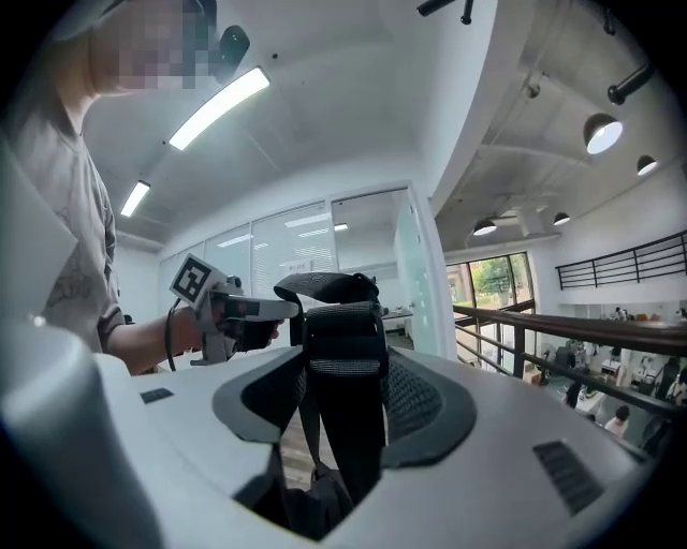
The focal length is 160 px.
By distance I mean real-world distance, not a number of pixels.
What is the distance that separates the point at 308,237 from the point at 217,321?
1.62 metres

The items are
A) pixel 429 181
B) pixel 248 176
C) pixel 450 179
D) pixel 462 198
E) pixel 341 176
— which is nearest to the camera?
pixel 450 179

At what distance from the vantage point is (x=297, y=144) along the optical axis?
1.82 m

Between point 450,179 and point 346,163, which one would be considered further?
point 346,163

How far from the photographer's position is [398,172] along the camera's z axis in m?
1.59

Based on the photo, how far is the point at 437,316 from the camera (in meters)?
1.31

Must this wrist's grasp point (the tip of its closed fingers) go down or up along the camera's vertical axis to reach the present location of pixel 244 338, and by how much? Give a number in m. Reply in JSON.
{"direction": "down", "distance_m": 0.050}

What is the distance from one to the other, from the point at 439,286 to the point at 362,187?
1.30 metres

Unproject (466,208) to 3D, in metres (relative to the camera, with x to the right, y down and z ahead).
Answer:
(3.234, -1.688, 3.557)

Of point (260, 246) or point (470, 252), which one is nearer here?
point (260, 246)

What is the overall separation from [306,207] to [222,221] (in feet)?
4.92

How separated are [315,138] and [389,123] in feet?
3.35

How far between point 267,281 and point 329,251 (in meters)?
0.81

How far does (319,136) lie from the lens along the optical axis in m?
1.79

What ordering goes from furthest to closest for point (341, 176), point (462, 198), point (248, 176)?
point (462, 198) > point (248, 176) > point (341, 176)

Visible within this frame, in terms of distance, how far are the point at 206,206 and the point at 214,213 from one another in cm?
38.9

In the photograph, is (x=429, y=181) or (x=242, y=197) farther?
(x=242, y=197)

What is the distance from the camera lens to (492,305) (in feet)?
13.87

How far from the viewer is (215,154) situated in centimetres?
156.0

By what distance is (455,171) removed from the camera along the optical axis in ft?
3.45

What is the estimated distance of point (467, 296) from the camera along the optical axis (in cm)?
445.0

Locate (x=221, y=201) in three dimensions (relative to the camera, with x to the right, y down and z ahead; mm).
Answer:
(-2060, -1190, 2206)

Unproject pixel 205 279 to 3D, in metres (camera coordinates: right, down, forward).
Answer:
(-0.183, 0.010, 0.175)

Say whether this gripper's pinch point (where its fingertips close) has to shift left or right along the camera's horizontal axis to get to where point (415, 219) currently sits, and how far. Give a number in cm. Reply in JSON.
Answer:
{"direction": "right", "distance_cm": 72.1}

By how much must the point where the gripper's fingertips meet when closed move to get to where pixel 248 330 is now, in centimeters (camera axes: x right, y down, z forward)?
(-14.2, 3.9, 11.5)

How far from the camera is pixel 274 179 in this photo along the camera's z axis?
1972 mm

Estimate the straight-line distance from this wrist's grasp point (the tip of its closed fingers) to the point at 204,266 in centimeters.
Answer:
20.6
